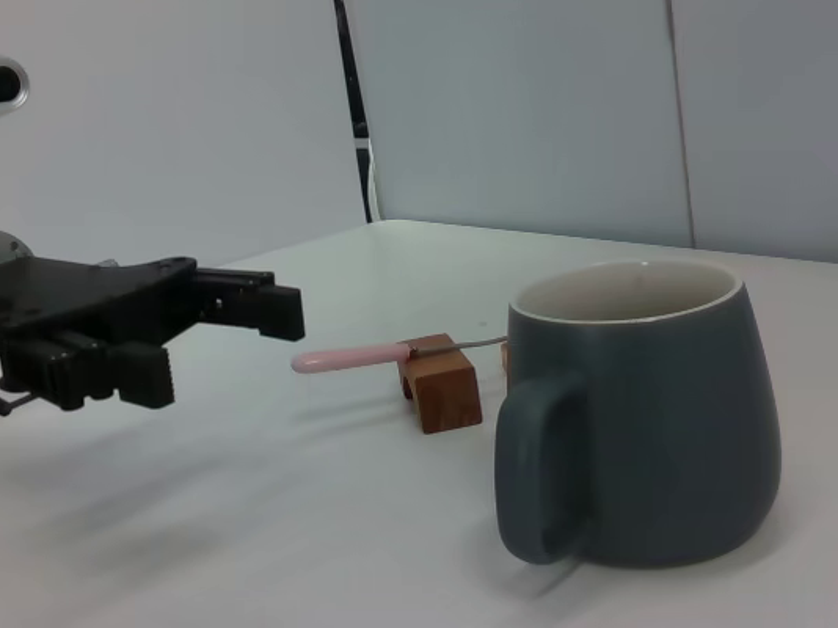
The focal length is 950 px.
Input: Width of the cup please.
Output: 9.6 centimetres
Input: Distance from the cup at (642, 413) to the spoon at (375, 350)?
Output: 19.2 centimetres
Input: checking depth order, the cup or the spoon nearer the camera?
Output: the cup
